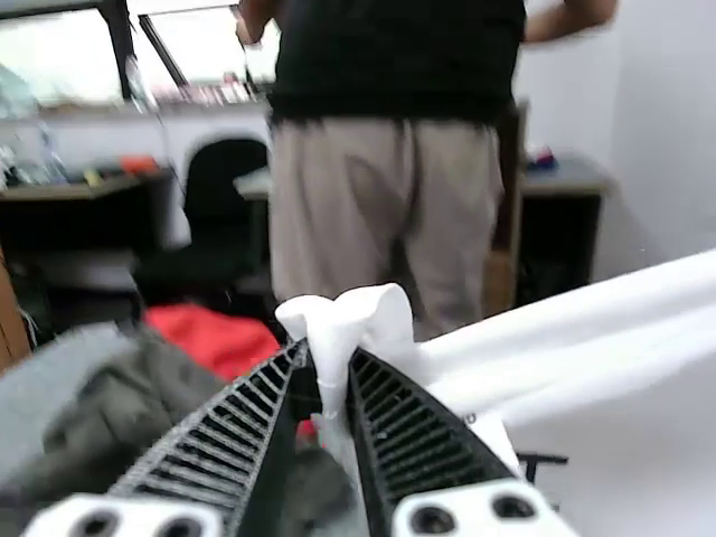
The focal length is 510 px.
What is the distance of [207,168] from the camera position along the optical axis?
82.09 inches

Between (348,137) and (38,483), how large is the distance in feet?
1.588

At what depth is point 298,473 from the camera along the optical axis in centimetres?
32.6

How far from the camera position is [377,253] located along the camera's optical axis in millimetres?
712

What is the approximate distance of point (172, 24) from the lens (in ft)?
7.140

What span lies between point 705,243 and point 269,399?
1.353 m

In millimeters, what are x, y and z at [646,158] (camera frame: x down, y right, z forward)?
(-249, 716, 1211)

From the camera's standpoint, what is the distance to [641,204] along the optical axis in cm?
123.6

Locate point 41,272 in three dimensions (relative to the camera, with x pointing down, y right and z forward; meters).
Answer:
(0.042, -1.407, 2.380)

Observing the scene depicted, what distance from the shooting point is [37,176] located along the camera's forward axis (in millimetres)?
2163

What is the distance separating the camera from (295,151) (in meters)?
0.681

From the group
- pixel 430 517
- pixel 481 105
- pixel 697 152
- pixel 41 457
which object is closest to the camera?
pixel 430 517

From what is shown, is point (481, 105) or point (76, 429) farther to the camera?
point (481, 105)

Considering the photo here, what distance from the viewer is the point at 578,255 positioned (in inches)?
49.34

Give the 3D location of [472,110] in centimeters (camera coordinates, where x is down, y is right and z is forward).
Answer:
(-19.5, 16.4, 65.0)

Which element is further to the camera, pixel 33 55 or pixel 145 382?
pixel 33 55

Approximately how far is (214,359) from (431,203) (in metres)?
0.363

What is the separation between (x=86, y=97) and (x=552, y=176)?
2.185 meters

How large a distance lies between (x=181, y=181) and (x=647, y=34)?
71.48 inches

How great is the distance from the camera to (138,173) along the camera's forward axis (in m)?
2.153

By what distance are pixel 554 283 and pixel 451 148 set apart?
785 millimetres

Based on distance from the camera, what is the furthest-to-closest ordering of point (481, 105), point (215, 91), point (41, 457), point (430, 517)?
point (215, 91), point (481, 105), point (41, 457), point (430, 517)

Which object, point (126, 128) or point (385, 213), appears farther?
point (126, 128)
